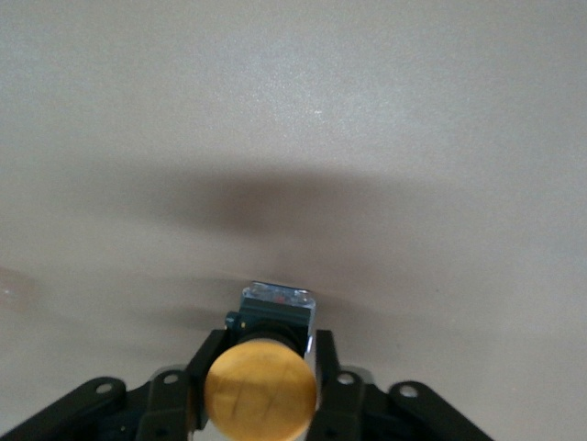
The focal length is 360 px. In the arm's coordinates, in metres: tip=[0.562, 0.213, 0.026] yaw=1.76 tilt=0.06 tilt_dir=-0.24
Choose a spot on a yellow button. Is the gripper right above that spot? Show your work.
Yellow button: pixel (260, 388)
Spot straight below the gripper: (272, 351)
Gap right in the image: about 0.000 m
Gap up in the image: about 0.012 m, after correcting for the viewing angle (in raw pixels, the point is below the landing spot)
Image right, in the arm's axes = (cos(yaw), sin(yaw)) = (cos(1.76), sin(1.76)) = (-0.188, 0.982)
Image up, in the arm's axes = (-sin(yaw), cos(yaw)) = (-0.982, -0.188)
Move = gap right * image right + gap up * image up = 0.000 * (-0.188, 0.982) + 0.012 * (-0.982, -0.188) = (-0.012, -0.002) m
Target = tip + move = (0.562, 0.213) + (-0.012, -0.002) = (0.550, 0.211) m
Distance to move = sqrt((-0.012)^2 + (-0.002)^2) = 0.012 m
Lined up (within 0.02 m)? 0.012 < 0.02, so yes
